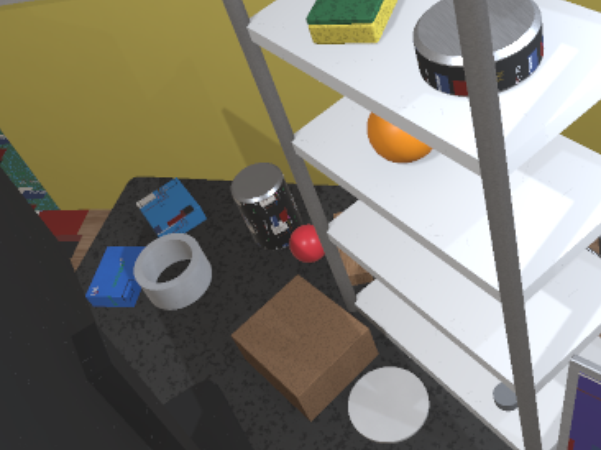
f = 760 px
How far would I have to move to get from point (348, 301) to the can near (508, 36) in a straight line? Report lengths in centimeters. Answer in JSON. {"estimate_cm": 51.9}
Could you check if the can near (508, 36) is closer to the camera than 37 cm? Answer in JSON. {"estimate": false}
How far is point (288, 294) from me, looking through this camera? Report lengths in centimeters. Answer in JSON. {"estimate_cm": 94.5}
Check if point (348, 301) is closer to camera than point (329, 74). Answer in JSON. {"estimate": false}
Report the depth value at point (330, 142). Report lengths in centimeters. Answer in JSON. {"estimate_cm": 73.9}
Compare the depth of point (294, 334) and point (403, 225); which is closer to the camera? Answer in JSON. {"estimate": "point (403, 225)"}
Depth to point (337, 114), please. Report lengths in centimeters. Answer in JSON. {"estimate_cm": 76.3}
